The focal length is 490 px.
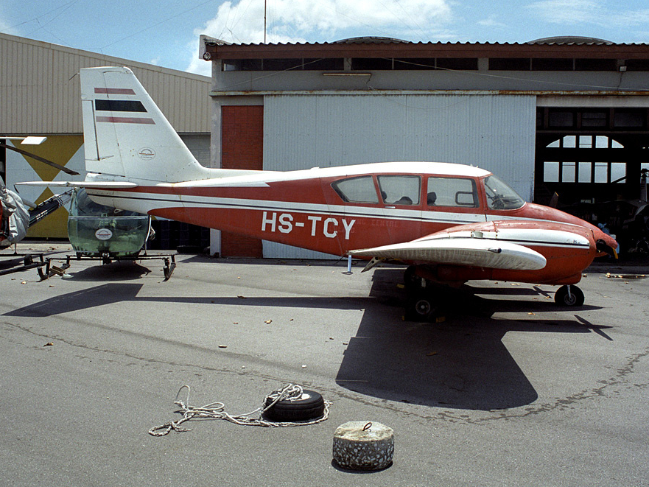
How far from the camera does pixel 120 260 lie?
11678 mm

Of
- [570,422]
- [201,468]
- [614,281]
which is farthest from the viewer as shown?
[614,281]

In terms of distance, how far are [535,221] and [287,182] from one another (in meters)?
4.10

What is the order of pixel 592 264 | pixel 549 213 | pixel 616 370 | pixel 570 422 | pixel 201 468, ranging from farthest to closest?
pixel 592 264
pixel 549 213
pixel 616 370
pixel 570 422
pixel 201 468

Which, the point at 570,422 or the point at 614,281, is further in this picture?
the point at 614,281

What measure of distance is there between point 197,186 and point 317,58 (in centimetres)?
910

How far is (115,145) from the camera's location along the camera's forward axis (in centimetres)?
925

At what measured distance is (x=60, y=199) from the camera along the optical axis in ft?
50.7

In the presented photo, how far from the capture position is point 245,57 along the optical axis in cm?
1635

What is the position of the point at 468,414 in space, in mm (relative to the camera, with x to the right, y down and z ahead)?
(1149, 1361, 3913)

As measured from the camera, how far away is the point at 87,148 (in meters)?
9.33

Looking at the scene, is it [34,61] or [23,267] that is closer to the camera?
[23,267]

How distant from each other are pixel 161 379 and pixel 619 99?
16.8m

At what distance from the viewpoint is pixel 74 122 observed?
23158 millimetres

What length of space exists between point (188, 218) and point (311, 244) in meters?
2.33

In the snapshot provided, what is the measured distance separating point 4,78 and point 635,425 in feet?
90.6

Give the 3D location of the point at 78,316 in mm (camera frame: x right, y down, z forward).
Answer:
(-3579, 1062, 7199)

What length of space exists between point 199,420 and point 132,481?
898 millimetres

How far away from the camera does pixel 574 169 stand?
32.0m

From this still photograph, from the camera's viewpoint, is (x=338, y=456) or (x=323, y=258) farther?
(x=323, y=258)

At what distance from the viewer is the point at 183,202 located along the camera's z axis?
29.5 feet

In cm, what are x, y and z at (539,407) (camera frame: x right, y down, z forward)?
(178, 136, 406)

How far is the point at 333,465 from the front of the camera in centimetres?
305
